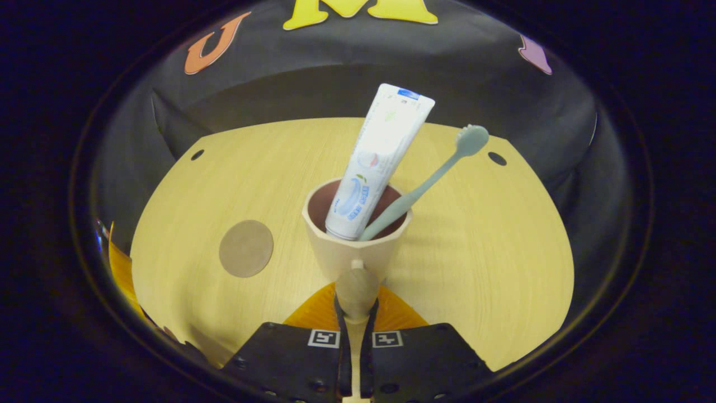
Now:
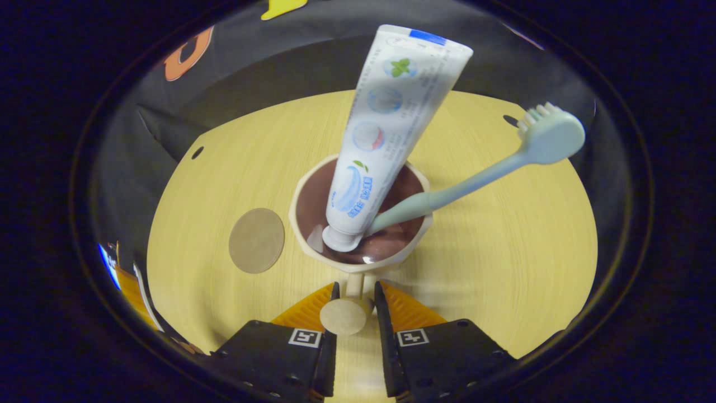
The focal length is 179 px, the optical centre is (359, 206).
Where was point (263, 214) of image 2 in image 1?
[255, 226]
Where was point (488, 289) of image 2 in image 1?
[452, 309]
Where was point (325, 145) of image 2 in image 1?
[319, 170]
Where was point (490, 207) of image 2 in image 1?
[460, 239]
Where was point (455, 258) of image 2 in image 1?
[422, 281]
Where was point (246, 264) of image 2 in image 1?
[234, 268]
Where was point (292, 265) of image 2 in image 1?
[277, 274]
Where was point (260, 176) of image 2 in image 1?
[257, 190]
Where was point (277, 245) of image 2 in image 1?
[265, 255]
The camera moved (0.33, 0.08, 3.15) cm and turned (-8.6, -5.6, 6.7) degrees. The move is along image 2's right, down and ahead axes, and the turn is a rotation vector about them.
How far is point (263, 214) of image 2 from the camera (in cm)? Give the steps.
Same point in image 1: (255, 226)
Lens distortion: too large to triangulate
Depth by eye: about 22.2 cm
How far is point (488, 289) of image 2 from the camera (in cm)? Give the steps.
Same point in image 1: (452, 309)
Lens distortion: too large to triangulate
Depth by eye: about 14.1 cm
